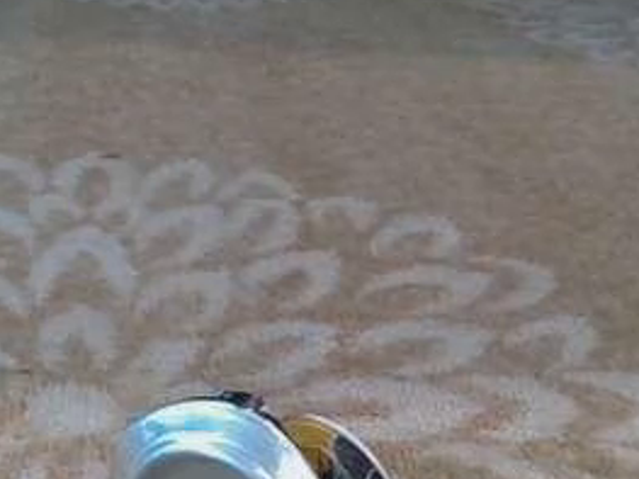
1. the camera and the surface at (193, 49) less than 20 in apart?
No
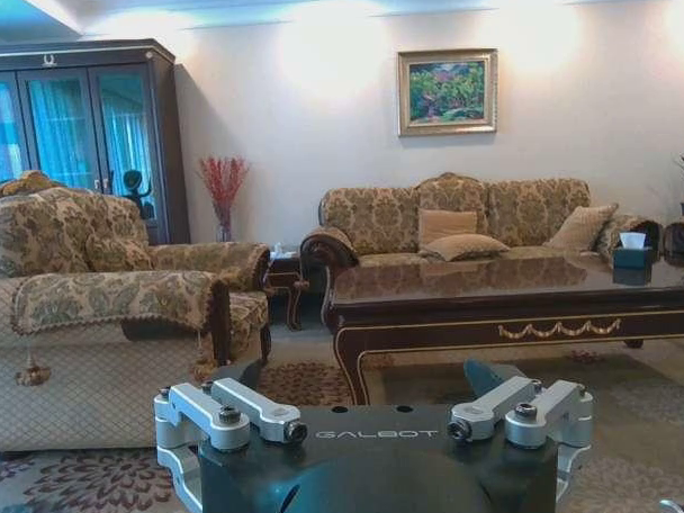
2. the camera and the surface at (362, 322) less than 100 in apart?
Yes
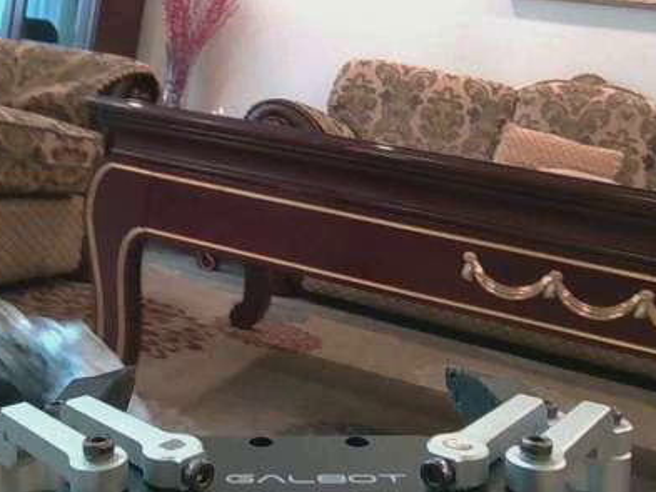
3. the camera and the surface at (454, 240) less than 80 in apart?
Yes
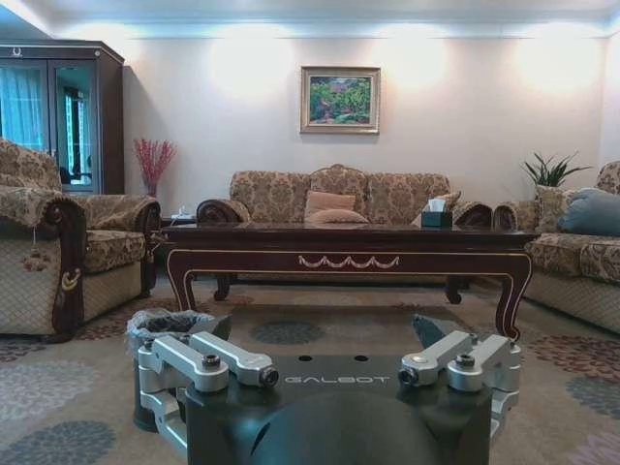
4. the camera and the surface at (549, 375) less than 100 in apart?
Yes
